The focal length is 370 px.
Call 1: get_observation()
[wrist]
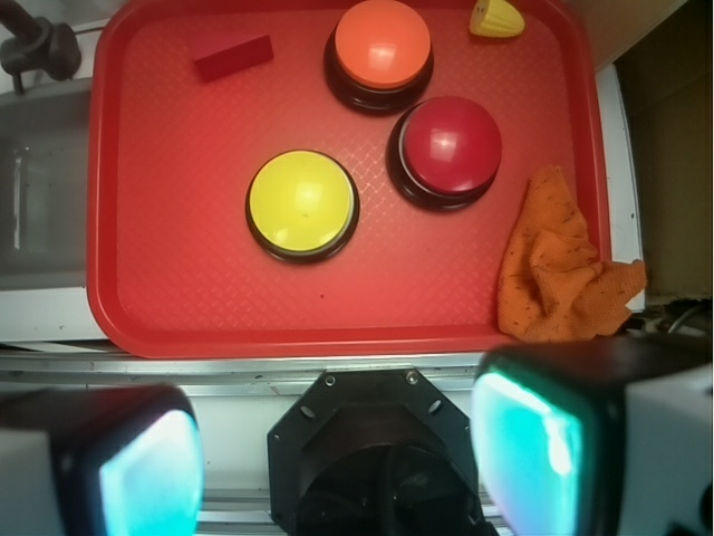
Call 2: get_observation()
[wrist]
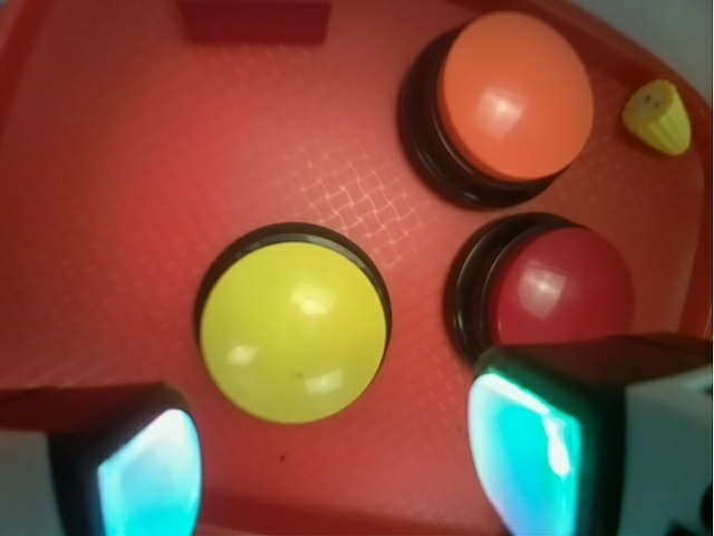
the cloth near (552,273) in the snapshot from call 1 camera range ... 10 inches
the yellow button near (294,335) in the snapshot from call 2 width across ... 3 inches
